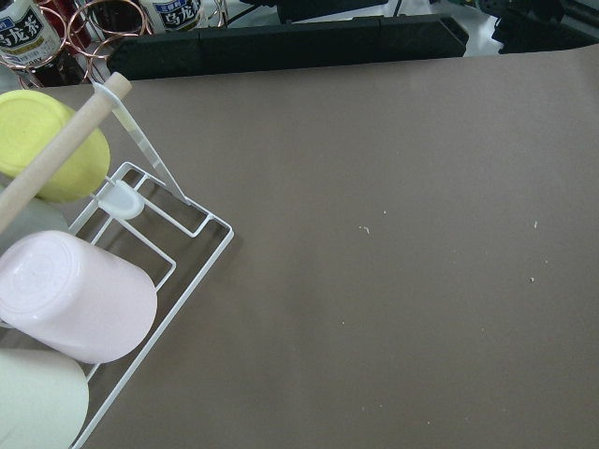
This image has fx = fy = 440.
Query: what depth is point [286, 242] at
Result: Looks like 417 mm.
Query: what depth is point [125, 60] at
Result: Looks like 459 mm.
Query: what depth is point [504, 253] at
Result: Looks like 414 mm.
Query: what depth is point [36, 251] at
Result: Looks like 248 mm.
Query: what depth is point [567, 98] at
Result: Looks like 473 mm.
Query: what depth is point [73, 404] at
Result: Looks like 278 mm.
